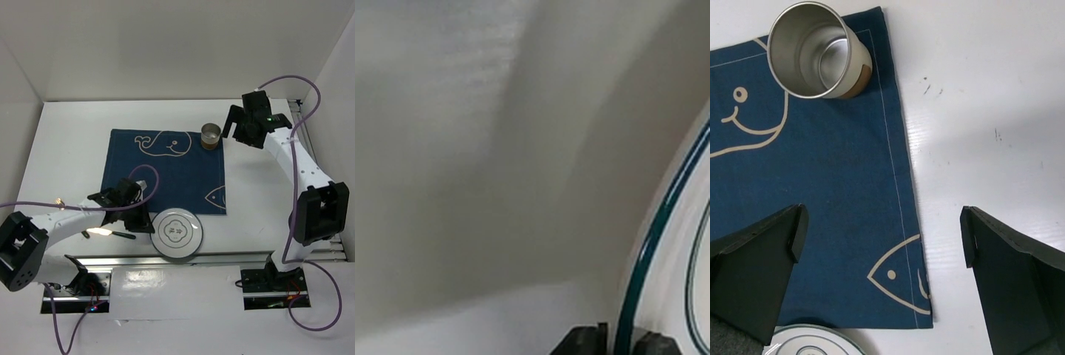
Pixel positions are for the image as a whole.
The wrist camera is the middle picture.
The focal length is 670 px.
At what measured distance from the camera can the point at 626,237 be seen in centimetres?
15.9

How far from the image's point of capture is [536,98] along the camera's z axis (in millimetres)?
134

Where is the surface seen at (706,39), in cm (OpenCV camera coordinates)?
(3.7, -2.9, 14.2)

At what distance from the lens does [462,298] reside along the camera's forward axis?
150mm

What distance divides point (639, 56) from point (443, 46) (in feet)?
0.130

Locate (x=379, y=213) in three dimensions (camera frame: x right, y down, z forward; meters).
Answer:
(-0.029, 0.007, 0.133)

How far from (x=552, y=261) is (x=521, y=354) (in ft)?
0.093

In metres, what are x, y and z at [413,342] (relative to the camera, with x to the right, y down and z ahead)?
(-0.026, 0.037, 0.151)

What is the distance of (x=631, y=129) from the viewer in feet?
0.477

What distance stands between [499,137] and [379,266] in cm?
3.6

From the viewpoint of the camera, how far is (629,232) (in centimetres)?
15.9

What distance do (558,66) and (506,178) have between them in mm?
25

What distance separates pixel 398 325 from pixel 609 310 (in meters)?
0.053

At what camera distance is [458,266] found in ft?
0.479

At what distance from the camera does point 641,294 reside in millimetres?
140

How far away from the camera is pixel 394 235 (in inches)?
5.38

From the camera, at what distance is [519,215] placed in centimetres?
14.5

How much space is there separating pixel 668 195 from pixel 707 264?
0.126 ft
